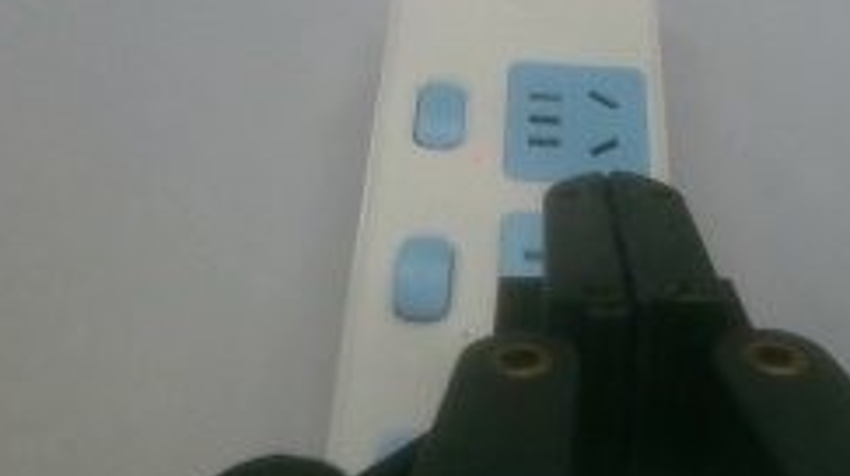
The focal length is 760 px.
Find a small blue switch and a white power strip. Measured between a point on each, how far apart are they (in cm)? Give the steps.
Small blue switch: pixel (428, 253), depth ≈ 16.3 cm
White power strip: pixel (519, 85), depth ≈ 18.8 cm
Gap in the image plane ≈ 4.3 cm
Depth gap = 18.8 − 16.3 = 2.5 cm
Straight-line distance = √(gap in the image plane² + depth gap²) = √(4.3² + 2.5²) = 5.0 cm
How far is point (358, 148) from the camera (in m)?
0.210
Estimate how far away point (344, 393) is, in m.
0.151
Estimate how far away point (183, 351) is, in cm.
18.1
